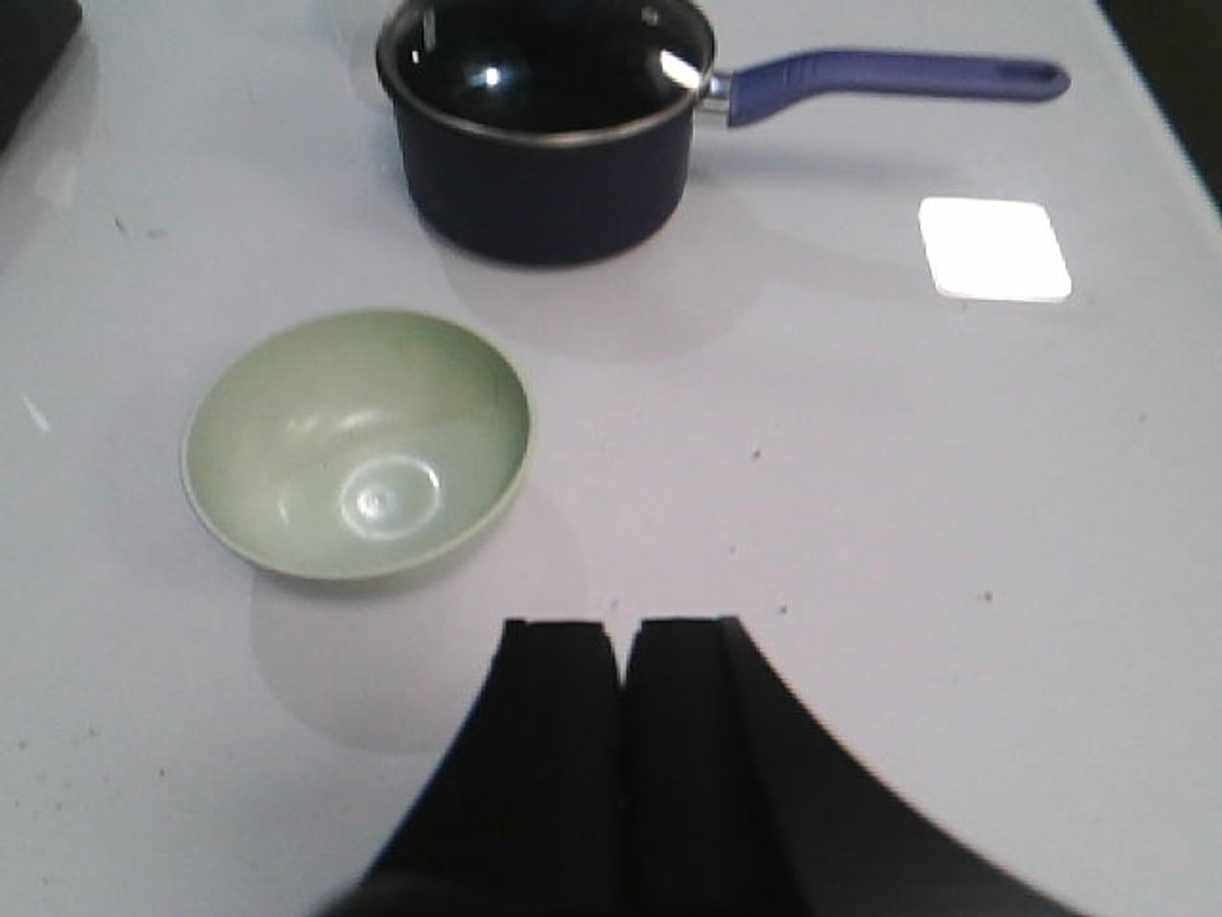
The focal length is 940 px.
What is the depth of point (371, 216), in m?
0.534
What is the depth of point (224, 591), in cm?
39.0
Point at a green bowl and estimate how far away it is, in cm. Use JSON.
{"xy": [358, 447], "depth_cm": 43.9}
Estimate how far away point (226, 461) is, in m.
0.404
